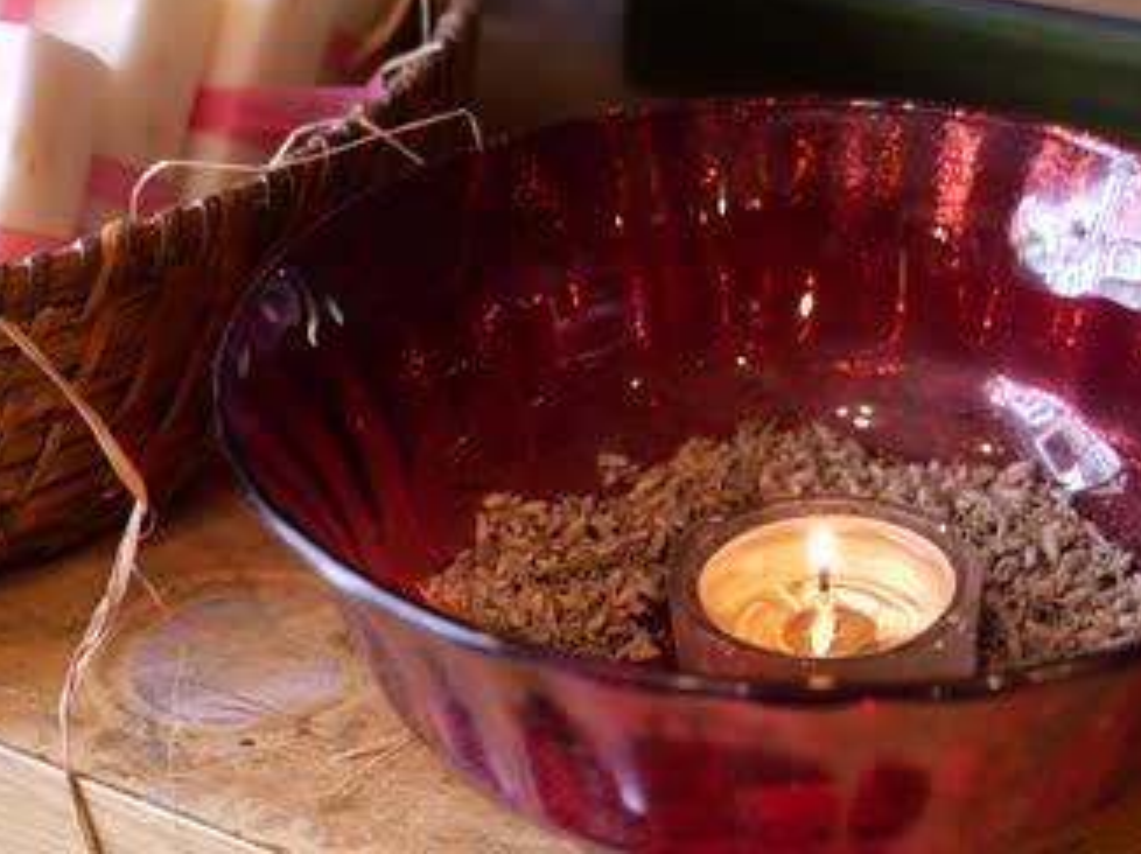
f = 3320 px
Prompt: The glass bowl rim at (810, 694) is how far from the camera?
[A] 34.5cm
[B] 51.3cm
Response: [B]

Prompt: What's the physical length of the glass candle holder at (824, 596)?
[A] 2.6cm
[B] 5.8cm
[C] 3.9cm
[D] 1.8cm
Response: [B]

Prompt: Estimate the distance that separates the glass candle holder at (824, 596) and the glass bowl rim at (810, 694).
[A] 21.9cm
[B] 81.8cm
[C] 42.3cm
[D] 11.4cm
Response: [D]

Prompt: What's the depth of the glass candle holder at (824, 596) in this frame?
[A] 166.2cm
[B] 38.4cm
[C] 62.6cm
[D] 102.0cm
Response: [C]

